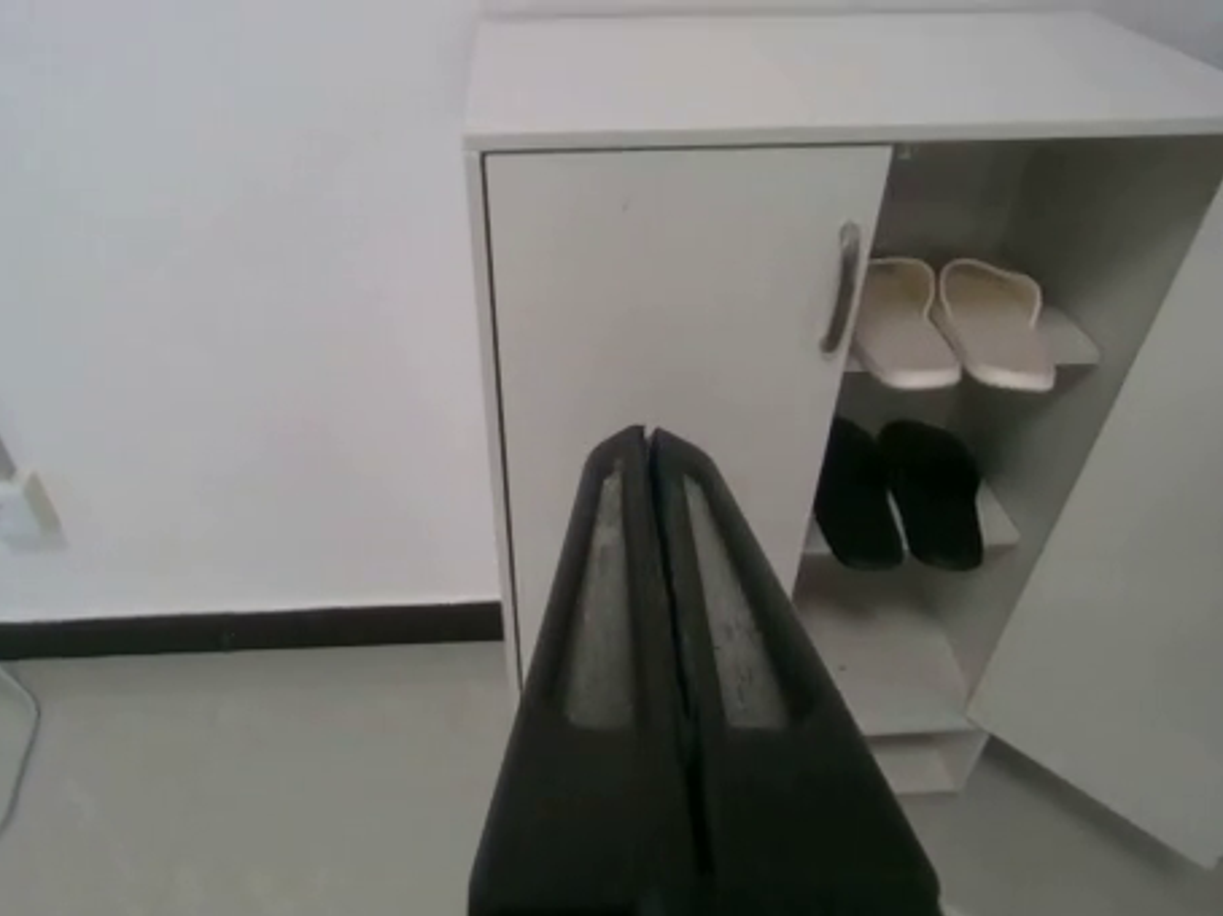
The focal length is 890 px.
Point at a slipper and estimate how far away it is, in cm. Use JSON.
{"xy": [989, 297], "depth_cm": 68.9}
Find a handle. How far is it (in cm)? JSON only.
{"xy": [852, 230], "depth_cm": 52.3}
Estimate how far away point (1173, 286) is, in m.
0.581
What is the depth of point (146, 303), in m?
0.819
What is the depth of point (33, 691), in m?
1.091
